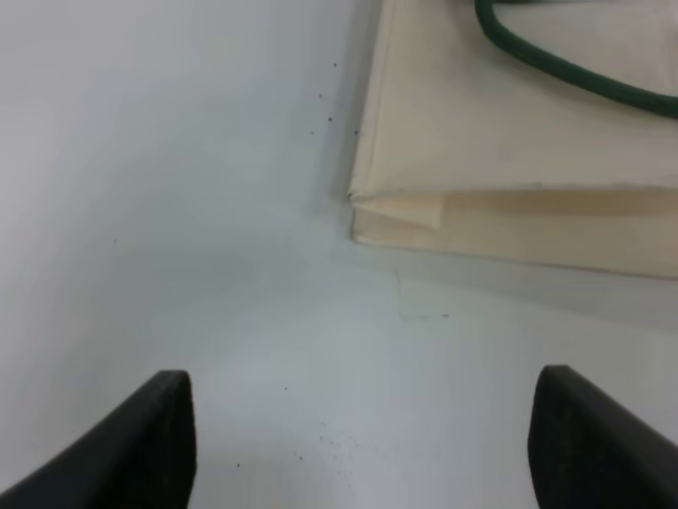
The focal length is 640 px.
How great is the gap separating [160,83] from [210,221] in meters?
0.146

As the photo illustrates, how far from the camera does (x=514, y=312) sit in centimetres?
39.6

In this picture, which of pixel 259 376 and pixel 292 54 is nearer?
pixel 259 376

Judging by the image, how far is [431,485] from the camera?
34.3 cm

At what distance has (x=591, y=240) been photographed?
40.0 cm

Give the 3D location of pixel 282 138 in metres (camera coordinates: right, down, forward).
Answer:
(-0.042, -0.084, 0.480)

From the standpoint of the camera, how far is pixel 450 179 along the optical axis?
39.4cm

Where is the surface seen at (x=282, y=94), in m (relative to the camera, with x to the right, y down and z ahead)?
(-0.044, -0.122, 0.505)

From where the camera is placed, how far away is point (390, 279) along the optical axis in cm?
41.2

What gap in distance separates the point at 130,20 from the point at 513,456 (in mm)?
462

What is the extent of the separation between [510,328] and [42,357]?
28.2 centimetres

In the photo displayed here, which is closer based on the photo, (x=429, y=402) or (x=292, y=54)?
(x=429, y=402)

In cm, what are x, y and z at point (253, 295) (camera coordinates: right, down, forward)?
(-5.4, 2.8, 40.9)

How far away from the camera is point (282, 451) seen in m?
0.356

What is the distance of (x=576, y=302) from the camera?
0.398m

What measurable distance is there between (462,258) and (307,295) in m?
0.103

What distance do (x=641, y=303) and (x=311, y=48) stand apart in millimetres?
317

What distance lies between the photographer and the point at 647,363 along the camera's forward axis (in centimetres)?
37.6

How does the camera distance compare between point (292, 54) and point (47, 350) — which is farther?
point (292, 54)

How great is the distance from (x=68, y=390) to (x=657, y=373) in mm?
340

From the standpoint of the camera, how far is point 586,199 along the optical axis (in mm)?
390
